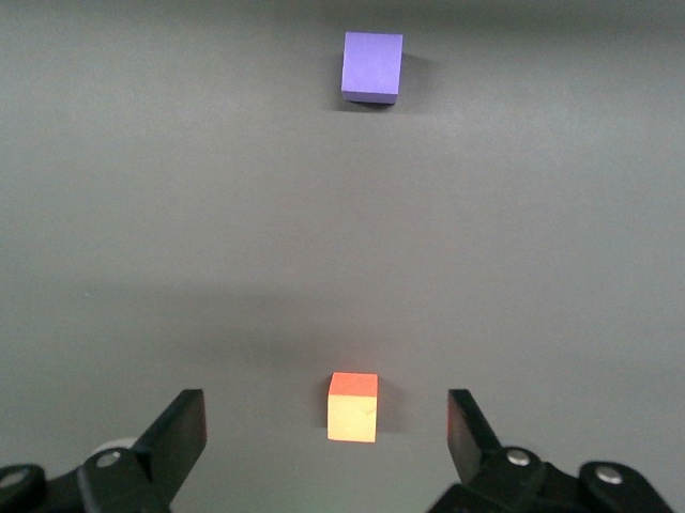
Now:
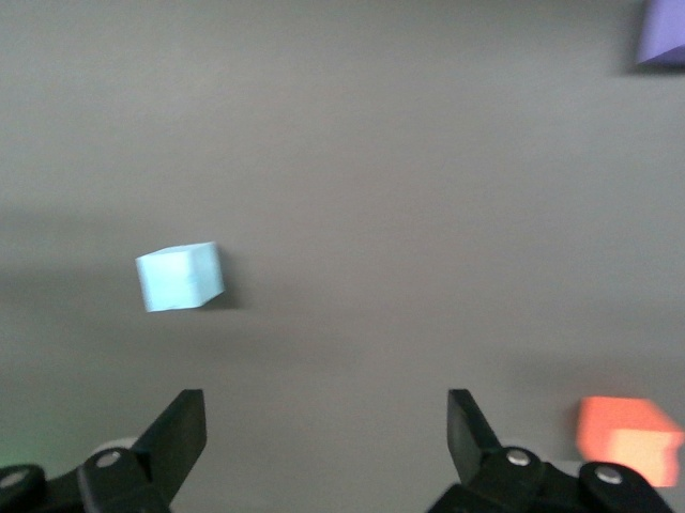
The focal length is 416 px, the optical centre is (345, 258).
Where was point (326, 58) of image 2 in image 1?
[105, 89]
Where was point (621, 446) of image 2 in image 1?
[336, 410]
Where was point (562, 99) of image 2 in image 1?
[289, 128]
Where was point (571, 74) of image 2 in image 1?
[294, 108]
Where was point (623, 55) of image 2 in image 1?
[332, 94]
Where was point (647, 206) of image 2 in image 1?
[362, 215]
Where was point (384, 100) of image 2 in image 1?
[153, 125]
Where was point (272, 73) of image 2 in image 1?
[62, 100]
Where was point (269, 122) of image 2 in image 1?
[62, 140]
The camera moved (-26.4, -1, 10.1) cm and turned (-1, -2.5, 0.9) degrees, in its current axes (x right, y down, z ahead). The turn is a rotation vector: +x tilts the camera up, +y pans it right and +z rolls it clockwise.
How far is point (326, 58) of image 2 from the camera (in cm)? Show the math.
In image 1: (105, 89)
Lens distortion: small
Corrected for the turn = (105, 89) rotated by (1, 2.5, -0.9) degrees = (124, 88)
Disparity in x = 124 - 326 = -202 px
Pixels from centre = 124 - 345 = -221 px
Depth = (focal length · move right - pixels from centre · move ahead) / disparity = (416 · (-26.4) - (-221) · 10.1) / (-202) = (-10982.4 - (-2232.1)) / (-202) = -8750.3 / (-202) = 43.3 cm
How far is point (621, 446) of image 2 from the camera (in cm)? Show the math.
In image 1: (336, 410)
Lens distortion: small
Corrected for the turn = (336, 410) rotated by (1, 2.5, -0.9) degrees = (356, 402)
Disparity in x = 356 - 621 = -265 px
Pixels from centre = 356 - 345 = 11 px
Depth = (focal length · move right - pixels from centre · move ahead) / disparity = (416 · (-26.4) - 11 · 10.1) / (-265) = (-10982.4 - 111.1) / (-265) = -11093.5 / (-265) = 41.9 cm
